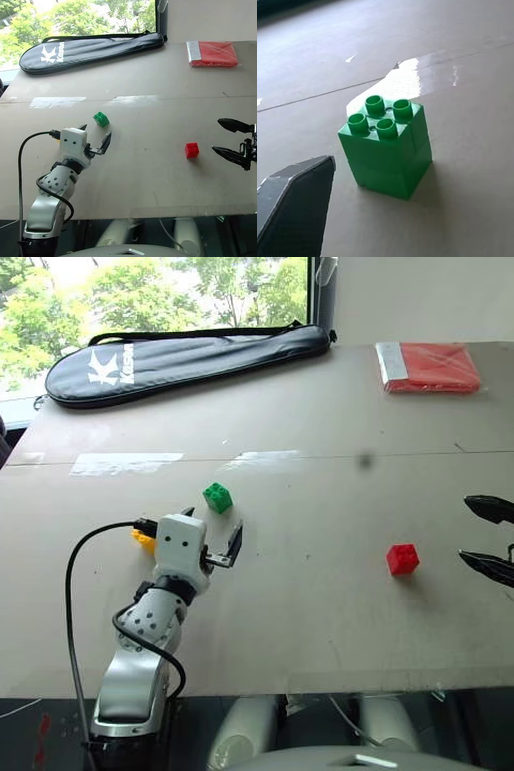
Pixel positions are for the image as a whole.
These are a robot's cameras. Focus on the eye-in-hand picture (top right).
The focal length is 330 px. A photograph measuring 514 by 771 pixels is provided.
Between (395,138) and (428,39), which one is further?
(428,39)

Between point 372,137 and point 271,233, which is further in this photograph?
point 372,137

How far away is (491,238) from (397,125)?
0.210 feet

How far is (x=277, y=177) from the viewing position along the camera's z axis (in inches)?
3.06

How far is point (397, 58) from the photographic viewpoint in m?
0.291

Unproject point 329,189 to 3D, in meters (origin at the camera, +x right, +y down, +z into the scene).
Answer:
(-0.016, 0.018, 0.098)

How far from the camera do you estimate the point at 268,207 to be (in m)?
0.068

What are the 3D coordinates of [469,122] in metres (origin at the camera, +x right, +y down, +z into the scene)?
(0.052, -0.004, 0.200)

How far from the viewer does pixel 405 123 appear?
5.86 inches

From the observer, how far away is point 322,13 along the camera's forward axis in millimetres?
440

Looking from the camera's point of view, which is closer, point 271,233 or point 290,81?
point 271,233

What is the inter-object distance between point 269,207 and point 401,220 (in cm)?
9.5

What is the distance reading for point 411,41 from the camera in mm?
312

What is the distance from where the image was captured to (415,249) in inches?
5.49

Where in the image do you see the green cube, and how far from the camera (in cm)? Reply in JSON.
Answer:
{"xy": [386, 146], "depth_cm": 14.5}

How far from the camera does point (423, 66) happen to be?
0.270 meters

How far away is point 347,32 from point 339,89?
117 millimetres

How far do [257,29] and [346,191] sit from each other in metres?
0.335
